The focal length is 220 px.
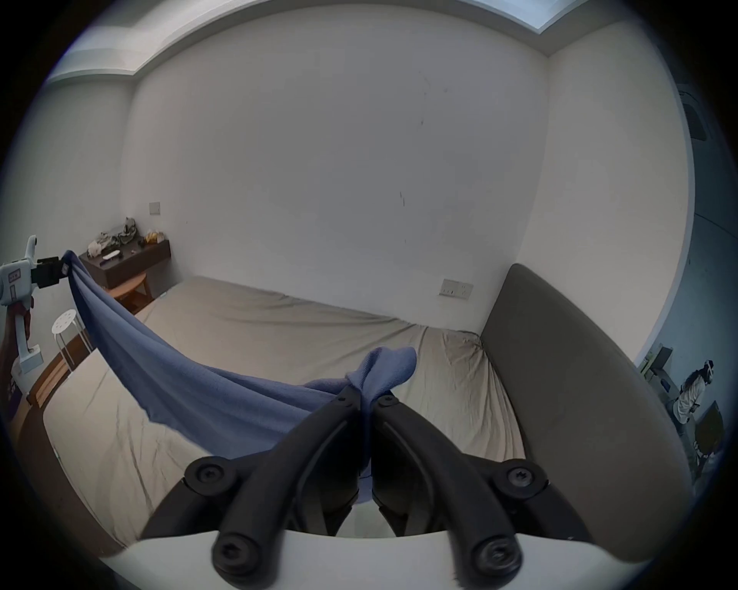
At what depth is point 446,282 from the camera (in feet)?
3.617

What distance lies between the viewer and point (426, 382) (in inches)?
33.07

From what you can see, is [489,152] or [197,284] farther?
[197,284]

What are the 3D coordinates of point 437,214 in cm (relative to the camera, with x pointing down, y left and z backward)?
(-38.3, -32.5, -95.5)

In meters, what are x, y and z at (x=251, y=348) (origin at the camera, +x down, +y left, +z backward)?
(0.226, 0.504, -0.832)

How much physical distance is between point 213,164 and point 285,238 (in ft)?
2.224

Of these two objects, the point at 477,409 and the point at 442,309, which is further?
the point at 442,309

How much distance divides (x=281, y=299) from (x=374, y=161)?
2.908 ft

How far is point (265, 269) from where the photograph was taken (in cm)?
118.1

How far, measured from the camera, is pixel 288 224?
1.050m

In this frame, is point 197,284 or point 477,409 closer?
point 477,409

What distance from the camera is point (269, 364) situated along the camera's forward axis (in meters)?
0.781

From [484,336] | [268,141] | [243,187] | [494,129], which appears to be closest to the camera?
[494,129]

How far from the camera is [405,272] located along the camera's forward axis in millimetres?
1105

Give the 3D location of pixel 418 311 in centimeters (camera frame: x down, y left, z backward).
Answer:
(8.8, -27.8, -119.9)

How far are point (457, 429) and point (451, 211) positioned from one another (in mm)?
930

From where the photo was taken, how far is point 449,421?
0.679m

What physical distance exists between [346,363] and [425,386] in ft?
1.110

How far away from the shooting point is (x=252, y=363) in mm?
763

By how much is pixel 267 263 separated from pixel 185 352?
0.663 metres

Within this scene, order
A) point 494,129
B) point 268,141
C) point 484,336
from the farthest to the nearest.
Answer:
point 484,336 → point 268,141 → point 494,129

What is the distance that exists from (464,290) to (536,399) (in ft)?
2.198

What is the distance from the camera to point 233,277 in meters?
1.231
